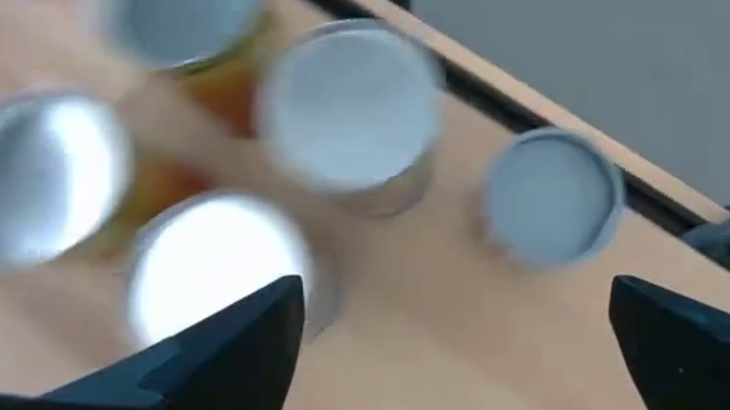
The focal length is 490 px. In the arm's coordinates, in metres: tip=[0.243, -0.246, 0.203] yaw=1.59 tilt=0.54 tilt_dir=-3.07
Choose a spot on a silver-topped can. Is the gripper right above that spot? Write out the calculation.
Silver-topped can: at (224, 243)
Going straight down, the gripper lands at: (448, 297)
Gap right in the picture ≈ -0.085 m
Gap up in the picture ≈ 0.019 m
Picture right, in the arm's axes = (cos(yaw), sin(yaw)) = (cos(1.59), sin(1.59)) = (-0.019, 1.000)
Picture up, in the arm's axes = (-sin(yaw), cos(yaw)) = (-1.000, -0.019)
Move = gap right × picture right + gap up × picture up = -0.085 × (-0.019, 1.000) + 0.019 × (-1.000, -0.019) = (-0.017, -0.085) m
Goal = tip + move = (0.243, -0.246) + (-0.017, -0.085) = (0.226, -0.331) m
Distance to move = √((-0.017)² + (-0.085)²) = 0.087 m
Lined up (within 0.02 m)? 0.087 ≥ 0.02, so no
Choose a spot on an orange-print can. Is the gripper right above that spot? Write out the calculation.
Orange-print can: at (178, 0)
Going straight down, the gripper lands at: (448, 297)
Gap right in the picture ≈ -0.110 m
Gap up in the picture ≈ 0.117 m
Picture right, in the arm's axes = (cos(yaw), sin(yaw)) = (cos(1.59), sin(1.59)) = (-0.019, 1.000)
Picture up, in the arm's axes = (-sin(yaw), cos(yaw)) = (-1.000, -0.019)
Move = gap right × picture right + gap up × picture up = -0.110 × (-0.019, 1.000) + 0.117 × (-1.000, -0.019) = (-0.115, -0.112) m
Goal = tip + move = (0.243, -0.246) + (-0.115, -0.112) = (0.128, -0.358) m
Distance to move = √((-0.115)² + (-0.112)²) = 0.161 m
Lined up (within 0.02 m)? 0.161 ≥ 0.02, so no
